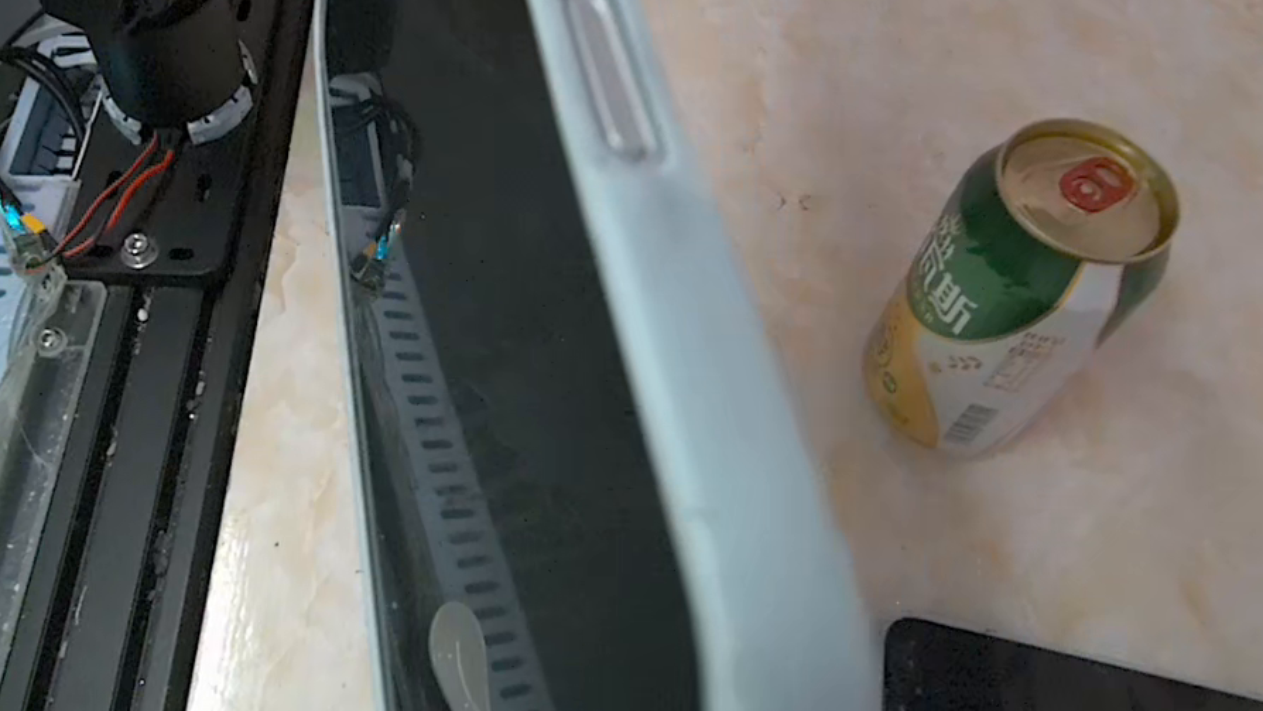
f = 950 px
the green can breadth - 6.2 centimeters.
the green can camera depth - 29.3 centimeters.
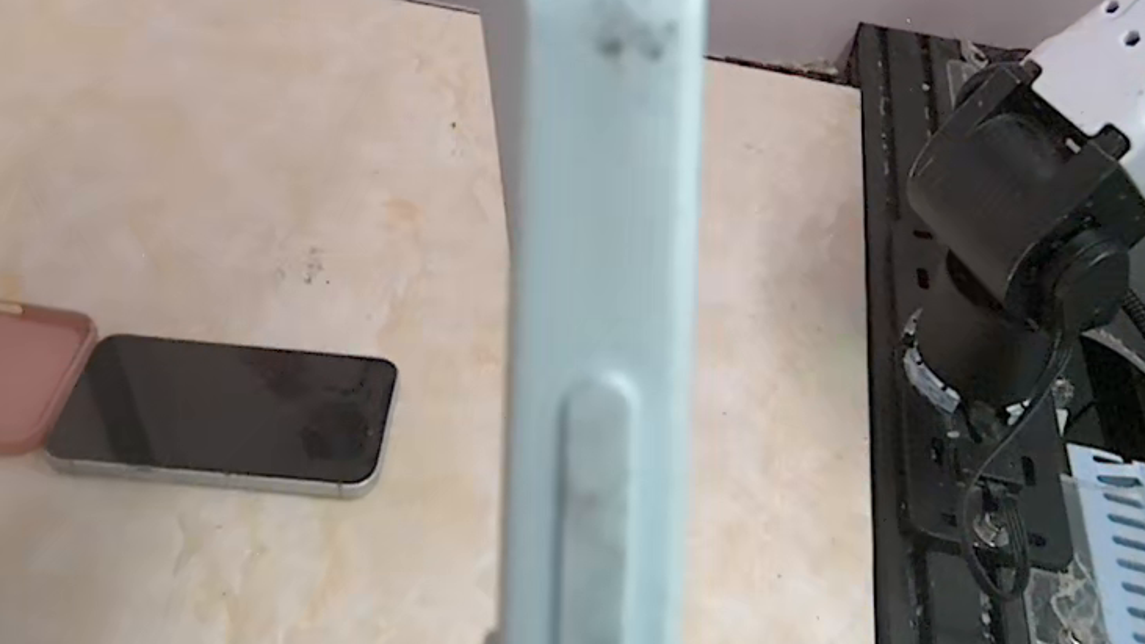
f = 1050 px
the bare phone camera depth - 47.9 centimeters.
